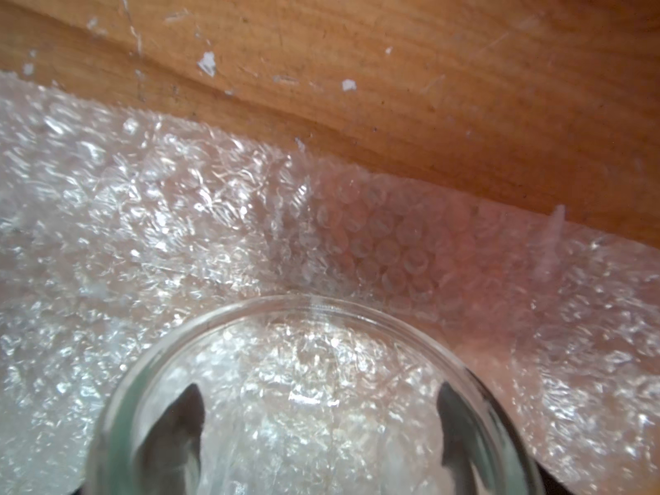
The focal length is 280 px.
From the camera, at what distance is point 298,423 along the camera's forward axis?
4.91 inches

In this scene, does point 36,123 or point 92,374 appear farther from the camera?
point 92,374

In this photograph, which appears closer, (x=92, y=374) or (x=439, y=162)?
(x=439, y=162)

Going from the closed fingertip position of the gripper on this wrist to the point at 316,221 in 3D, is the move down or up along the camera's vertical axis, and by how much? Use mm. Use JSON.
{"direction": "up", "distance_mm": 58}

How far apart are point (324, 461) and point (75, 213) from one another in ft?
0.493

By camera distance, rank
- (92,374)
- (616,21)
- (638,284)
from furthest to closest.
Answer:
(92,374), (638,284), (616,21)

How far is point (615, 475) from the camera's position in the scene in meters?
0.132

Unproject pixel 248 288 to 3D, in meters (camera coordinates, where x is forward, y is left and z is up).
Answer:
(0.119, 0.035, -0.016)

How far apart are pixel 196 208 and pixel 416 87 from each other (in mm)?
92

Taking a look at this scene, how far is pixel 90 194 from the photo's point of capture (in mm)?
112

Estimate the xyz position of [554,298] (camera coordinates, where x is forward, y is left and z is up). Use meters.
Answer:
(0.111, -0.088, -0.018)

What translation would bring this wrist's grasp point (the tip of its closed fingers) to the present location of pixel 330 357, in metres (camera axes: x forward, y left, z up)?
(0.021, -0.002, 0.006)

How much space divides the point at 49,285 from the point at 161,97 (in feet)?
0.326

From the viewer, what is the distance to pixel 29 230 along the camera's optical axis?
11.8cm

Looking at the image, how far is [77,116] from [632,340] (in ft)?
0.764

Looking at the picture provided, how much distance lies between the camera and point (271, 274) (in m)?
0.117

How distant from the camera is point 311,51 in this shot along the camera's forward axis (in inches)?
3.70

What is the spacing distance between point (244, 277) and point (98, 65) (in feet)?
0.300

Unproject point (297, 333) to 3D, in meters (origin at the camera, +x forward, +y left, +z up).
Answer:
(0.116, 0.014, -0.033)

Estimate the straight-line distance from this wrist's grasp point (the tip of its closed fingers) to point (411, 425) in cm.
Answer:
5.2

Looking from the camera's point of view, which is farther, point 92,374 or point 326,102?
point 92,374

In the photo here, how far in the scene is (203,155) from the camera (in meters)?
0.105

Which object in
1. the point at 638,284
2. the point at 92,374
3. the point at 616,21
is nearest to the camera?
the point at 616,21

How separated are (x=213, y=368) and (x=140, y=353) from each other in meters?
0.040

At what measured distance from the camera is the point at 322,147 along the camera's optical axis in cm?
10.2

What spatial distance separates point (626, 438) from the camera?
0.126m

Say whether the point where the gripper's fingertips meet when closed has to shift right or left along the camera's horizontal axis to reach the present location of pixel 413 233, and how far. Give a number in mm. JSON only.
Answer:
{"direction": "right", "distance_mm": 34}
